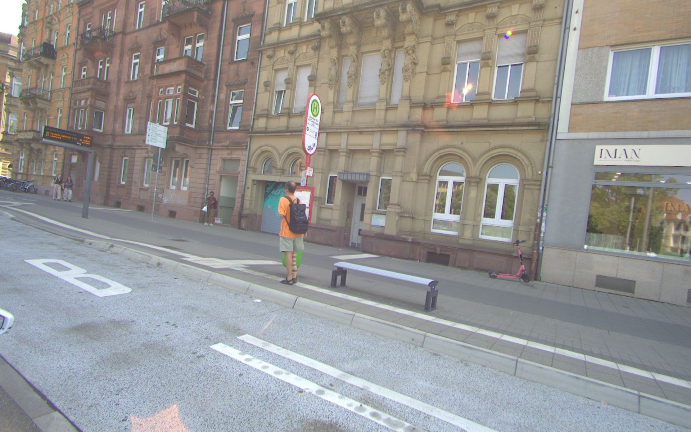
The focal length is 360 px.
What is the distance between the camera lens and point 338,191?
14.9 m

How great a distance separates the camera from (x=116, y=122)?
25646 millimetres

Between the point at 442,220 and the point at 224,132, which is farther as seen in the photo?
the point at 224,132

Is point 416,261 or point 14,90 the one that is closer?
point 416,261

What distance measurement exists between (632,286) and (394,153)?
864 cm

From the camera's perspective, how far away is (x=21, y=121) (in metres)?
35.3

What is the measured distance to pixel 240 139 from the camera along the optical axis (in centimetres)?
1859

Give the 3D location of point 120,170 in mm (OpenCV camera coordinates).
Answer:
(-16182, -3766, 25314)

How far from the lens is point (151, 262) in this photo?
727cm

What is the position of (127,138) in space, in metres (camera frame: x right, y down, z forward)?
(-15.33, -5.86, 24.78)

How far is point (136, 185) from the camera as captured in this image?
23.9 metres

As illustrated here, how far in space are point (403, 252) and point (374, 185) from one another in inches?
110

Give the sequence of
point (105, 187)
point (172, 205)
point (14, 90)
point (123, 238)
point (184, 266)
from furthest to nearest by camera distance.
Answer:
point (14, 90)
point (105, 187)
point (172, 205)
point (123, 238)
point (184, 266)

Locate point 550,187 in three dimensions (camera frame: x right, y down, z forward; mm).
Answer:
(6353, -1167, 11108)

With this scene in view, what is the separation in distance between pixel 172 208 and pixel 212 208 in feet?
13.2

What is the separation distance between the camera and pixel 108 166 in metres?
25.5

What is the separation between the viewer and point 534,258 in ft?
36.1

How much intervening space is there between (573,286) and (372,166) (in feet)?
25.7

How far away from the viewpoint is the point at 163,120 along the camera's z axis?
20.4 meters

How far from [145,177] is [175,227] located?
10.4 m

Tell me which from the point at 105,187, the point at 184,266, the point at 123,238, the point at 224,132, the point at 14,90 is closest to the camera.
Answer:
the point at 184,266

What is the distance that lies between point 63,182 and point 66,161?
5.74 feet

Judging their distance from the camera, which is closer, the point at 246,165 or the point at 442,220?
the point at 442,220
